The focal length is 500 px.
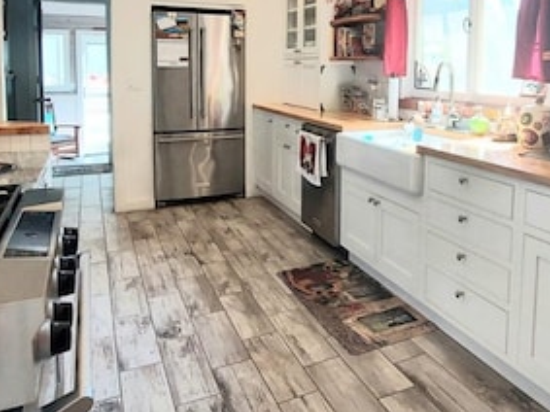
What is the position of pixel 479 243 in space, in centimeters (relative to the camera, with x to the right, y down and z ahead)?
(87, 15, 207)

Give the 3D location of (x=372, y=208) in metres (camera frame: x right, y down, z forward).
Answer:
(0.58, 0.00, 2.88)

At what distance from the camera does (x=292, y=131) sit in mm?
3882

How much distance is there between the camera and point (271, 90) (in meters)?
4.78

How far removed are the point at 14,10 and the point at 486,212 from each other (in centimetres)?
571

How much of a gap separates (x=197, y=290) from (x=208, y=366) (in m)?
0.75

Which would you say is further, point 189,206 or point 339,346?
point 189,206

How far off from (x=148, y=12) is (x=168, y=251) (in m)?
2.07

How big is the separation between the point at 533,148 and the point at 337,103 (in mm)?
2143

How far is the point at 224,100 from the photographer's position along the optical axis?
4589 mm

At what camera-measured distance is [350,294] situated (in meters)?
2.91

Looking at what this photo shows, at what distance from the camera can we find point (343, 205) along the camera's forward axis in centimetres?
322

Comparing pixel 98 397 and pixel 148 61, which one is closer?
pixel 98 397

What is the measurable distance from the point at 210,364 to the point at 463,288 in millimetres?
1141

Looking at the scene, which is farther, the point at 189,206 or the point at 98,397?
the point at 189,206

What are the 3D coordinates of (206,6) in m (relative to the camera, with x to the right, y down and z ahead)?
(-0.60, -1.83, 4.40)

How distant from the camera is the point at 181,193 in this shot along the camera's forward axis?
4.73 metres

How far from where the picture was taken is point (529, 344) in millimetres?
1900

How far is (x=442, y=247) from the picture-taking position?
2327mm

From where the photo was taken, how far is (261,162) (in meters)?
4.69

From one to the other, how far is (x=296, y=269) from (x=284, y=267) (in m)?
0.08

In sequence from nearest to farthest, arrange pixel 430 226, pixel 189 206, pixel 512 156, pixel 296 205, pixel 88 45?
pixel 512 156, pixel 430 226, pixel 296 205, pixel 189 206, pixel 88 45

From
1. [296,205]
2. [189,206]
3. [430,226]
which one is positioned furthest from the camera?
[189,206]
